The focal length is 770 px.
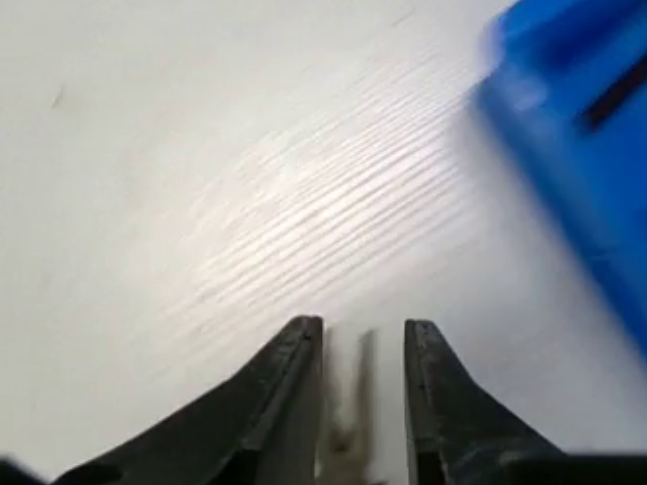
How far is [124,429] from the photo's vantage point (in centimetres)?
33.5

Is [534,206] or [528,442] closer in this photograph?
[528,442]

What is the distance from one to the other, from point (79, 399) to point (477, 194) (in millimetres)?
193

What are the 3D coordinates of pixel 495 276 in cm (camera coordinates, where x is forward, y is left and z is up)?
(32.8, -7.5, -1.5)

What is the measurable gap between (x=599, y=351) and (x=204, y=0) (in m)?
0.230

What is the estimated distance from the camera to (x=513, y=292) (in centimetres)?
32.7

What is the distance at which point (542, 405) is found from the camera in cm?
32.5

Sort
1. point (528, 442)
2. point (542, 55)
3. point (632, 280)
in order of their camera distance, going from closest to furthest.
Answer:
point (528, 442), point (632, 280), point (542, 55)

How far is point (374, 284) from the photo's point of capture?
13.02 inches

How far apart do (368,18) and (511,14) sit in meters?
0.099

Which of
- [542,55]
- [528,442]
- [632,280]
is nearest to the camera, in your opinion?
[528,442]

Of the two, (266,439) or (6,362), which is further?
(6,362)

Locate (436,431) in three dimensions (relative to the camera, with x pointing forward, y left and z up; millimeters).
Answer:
(89, -13, -22)

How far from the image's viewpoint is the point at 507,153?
0.329m

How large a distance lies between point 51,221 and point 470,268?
0.595 feet

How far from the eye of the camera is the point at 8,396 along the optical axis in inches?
13.35

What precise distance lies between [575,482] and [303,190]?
0.302 meters

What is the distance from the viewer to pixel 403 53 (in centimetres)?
33.4

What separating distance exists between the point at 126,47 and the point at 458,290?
17.8cm

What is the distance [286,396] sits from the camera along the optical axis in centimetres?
10.7

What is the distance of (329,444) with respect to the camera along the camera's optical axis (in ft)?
0.317

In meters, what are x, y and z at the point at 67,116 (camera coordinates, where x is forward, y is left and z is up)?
(0.342, 0.110, 0.055)

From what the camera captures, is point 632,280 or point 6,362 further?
point 6,362
